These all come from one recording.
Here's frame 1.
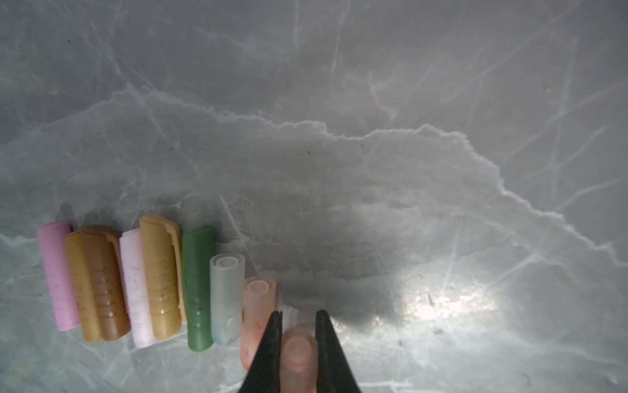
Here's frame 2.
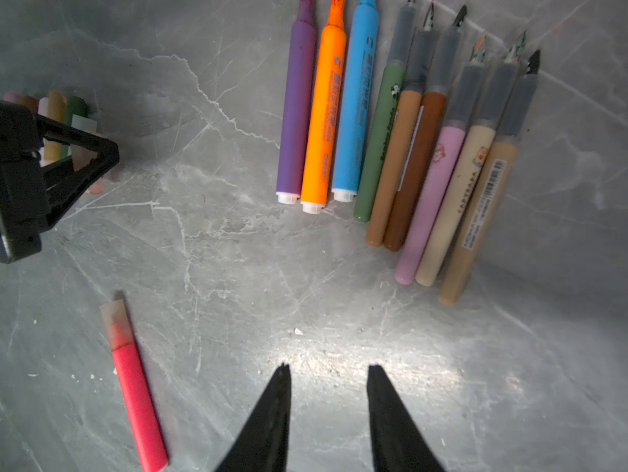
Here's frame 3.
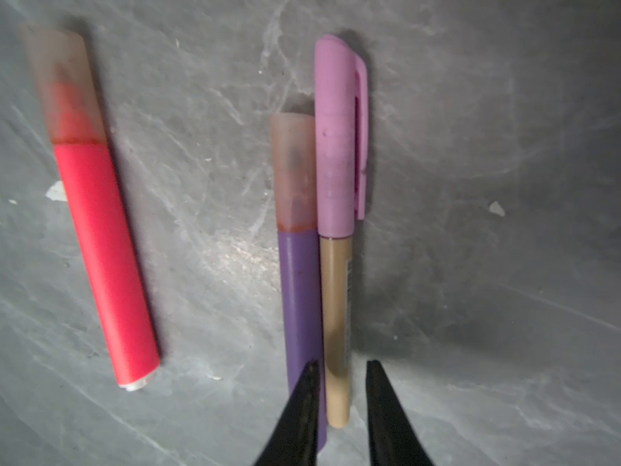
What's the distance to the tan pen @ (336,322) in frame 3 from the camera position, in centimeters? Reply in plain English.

Approximately 9.9 cm.

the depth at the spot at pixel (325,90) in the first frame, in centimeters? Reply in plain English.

The depth is 8.7 cm.

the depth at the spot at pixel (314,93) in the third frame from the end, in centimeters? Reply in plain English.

Approximately 8.8 cm.

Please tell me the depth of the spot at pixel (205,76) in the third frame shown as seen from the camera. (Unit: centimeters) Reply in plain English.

Approximately 9.8 cm.

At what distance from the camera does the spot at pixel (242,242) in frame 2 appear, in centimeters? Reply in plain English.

Somewhere near 18.9 cm.

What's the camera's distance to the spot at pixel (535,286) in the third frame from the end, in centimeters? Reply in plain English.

That's 8.3 cm.

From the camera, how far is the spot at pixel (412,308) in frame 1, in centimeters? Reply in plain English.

Roughly 9.4 cm from the viewpoint.

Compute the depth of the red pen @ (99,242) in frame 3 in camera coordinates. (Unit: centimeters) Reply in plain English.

Somewhere near 11.2 cm.

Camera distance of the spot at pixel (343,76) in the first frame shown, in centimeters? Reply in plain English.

About 8.5 cm.

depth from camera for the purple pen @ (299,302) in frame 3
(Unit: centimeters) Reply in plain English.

I'd estimate 9.8 cm.

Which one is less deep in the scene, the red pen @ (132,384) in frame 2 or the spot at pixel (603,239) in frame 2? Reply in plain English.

That would be the spot at pixel (603,239) in frame 2.

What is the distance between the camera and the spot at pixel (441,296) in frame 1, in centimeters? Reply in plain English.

9.0 cm from the camera.

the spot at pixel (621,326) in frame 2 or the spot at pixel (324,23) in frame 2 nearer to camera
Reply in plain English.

The spot at pixel (621,326) in frame 2 is closest.

